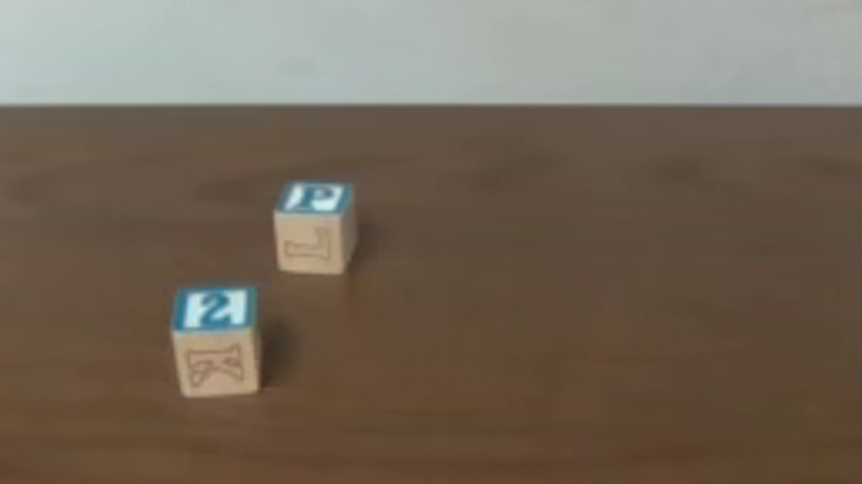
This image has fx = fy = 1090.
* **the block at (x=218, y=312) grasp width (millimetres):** 30
